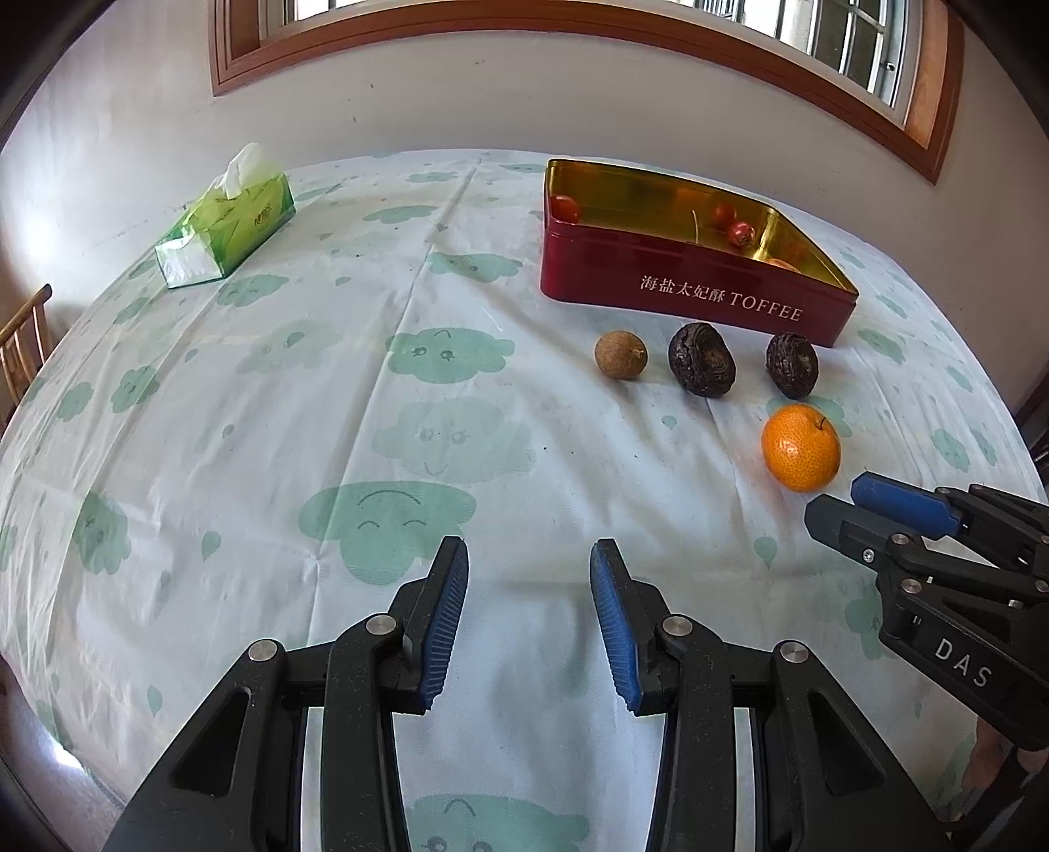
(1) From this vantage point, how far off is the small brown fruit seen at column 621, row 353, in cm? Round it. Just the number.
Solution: 18
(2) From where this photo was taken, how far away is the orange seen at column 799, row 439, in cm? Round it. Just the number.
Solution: 15
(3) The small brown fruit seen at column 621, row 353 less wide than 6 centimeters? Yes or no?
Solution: Yes.
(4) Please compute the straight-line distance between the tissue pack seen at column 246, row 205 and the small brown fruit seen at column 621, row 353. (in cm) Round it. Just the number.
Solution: 36
